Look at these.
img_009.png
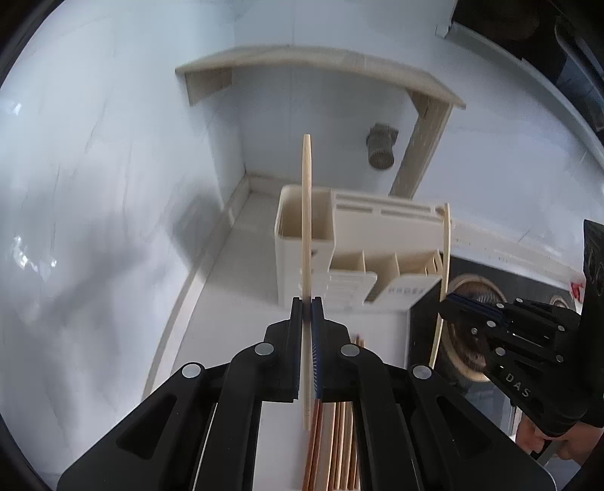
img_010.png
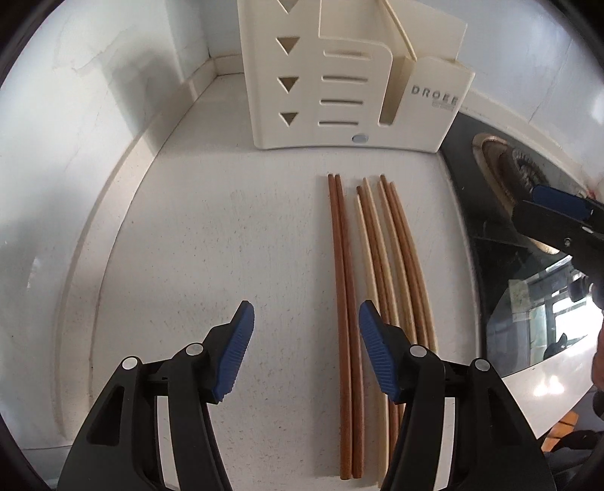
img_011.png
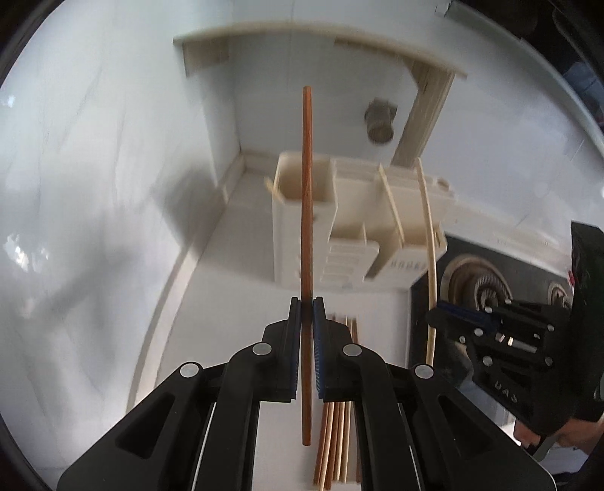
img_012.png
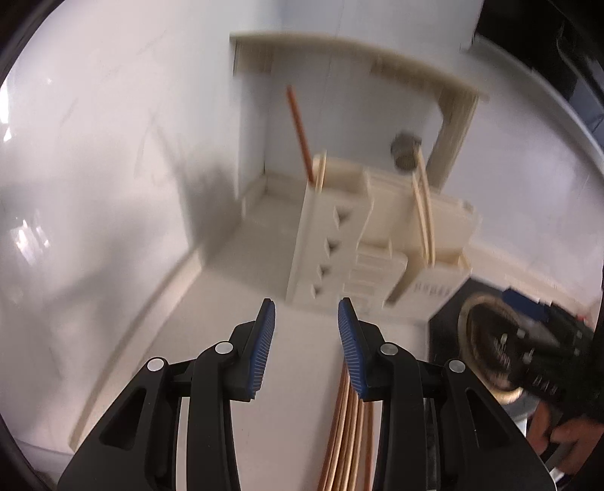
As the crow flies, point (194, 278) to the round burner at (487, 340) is 44.6 cm.
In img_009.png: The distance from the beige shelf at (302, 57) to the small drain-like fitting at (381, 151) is 17.7 cm.
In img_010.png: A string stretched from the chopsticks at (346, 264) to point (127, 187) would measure 22.4 cm.
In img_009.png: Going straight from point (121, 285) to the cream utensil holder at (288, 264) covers 18.2 cm.
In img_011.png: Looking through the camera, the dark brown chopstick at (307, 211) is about 13.0 cm away.
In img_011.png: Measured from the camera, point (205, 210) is 34.4 cm away.
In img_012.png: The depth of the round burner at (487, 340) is 25.6 cm.
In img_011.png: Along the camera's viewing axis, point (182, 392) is 5.4 cm out.
